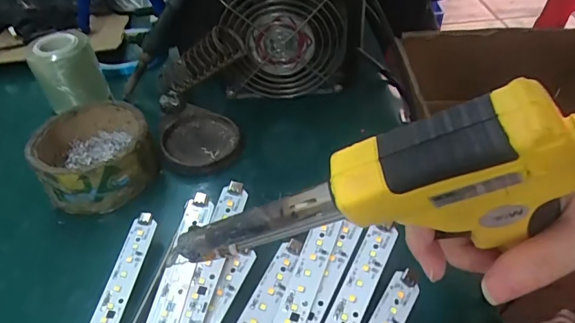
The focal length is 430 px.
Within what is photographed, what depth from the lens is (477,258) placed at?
0.712 feet

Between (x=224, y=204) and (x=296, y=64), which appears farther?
(x=296, y=64)

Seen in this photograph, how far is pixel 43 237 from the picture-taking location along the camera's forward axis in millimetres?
320

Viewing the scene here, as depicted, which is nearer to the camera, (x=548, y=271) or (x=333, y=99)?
(x=548, y=271)

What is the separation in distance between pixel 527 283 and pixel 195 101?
30.5 centimetres

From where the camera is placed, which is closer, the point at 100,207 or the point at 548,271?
the point at 548,271

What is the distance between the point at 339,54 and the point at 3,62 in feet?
1.194

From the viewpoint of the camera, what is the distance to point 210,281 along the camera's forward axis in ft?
0.821

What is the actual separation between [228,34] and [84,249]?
197mm

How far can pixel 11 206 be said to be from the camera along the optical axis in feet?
1.162

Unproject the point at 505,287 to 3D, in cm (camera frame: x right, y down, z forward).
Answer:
(9.3, 5.4, 18.6)

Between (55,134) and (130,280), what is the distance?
6.01 inches

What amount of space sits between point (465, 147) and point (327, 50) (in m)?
0.251

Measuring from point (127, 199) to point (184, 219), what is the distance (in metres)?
0.087

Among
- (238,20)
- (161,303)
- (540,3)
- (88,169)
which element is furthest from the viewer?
(540,3)

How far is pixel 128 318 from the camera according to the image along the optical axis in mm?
264

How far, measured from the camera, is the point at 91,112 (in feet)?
1.179

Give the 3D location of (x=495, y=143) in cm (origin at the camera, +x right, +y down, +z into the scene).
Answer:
(7.0, -0.6, 14.5)

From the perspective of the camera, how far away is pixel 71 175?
0.305m

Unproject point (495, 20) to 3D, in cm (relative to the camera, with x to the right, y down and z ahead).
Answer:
(71.7, -48.6, 149.3)

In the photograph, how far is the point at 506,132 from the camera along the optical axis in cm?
14.5

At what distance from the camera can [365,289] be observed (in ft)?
0.815

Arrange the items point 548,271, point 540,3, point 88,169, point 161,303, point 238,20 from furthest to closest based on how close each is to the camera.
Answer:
point 540,3 → point 238,20 → point 88,169 → point 161,303 → point 548,271
